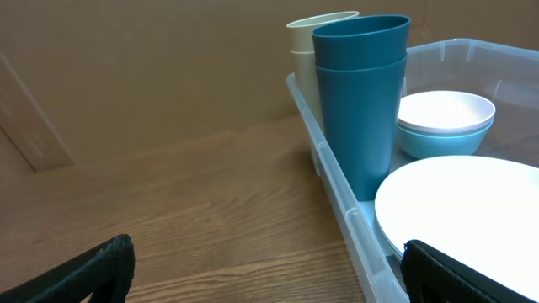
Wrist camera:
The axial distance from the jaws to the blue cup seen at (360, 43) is 18 cm.
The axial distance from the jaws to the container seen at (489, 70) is 31 cm.
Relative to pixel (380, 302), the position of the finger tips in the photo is higher.
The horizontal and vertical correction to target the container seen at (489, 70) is 30 cm to the right and 1 cm up.
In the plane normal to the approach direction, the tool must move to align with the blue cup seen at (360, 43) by 8 cm to the right and 5 cm up.
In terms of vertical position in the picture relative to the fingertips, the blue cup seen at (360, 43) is further up.
